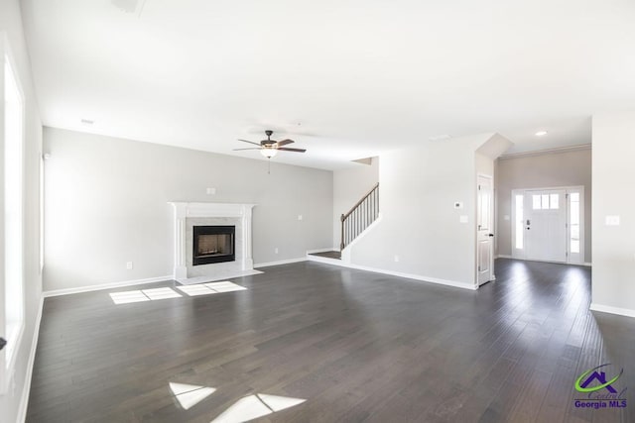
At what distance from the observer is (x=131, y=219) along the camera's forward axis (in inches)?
223

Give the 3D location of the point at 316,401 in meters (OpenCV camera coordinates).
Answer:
(-0.01, 1.42, 2.21)

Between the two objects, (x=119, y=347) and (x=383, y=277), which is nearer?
(x=119, y=347)

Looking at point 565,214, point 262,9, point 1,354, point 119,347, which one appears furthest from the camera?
point 565,214

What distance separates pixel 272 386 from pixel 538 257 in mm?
8520

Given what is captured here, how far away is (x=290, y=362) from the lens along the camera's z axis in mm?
2803

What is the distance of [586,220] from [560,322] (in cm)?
507

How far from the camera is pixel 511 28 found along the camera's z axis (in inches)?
88.1

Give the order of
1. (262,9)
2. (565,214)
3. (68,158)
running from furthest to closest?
(565,214)
(68,158)
(262,9)

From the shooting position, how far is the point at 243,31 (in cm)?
229

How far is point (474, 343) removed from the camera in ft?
10.4

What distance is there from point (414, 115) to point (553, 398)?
11.3 feet

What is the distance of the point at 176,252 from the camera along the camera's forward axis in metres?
6.12

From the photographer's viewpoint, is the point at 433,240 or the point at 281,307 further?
the point at 433,240

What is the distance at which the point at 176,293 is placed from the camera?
202 inches

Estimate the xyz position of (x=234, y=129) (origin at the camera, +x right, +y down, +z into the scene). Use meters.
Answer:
(-1.37, -1.37, 4.91)

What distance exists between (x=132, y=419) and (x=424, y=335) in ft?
9.31

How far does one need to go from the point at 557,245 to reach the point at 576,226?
64 centimetres

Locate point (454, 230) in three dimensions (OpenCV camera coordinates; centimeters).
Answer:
(263, 36, 567)

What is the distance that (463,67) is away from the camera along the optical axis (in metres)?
2.85

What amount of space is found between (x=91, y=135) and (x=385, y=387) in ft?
20.0

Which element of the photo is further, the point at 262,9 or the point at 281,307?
the point at 281,307

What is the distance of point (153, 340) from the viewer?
3275mm
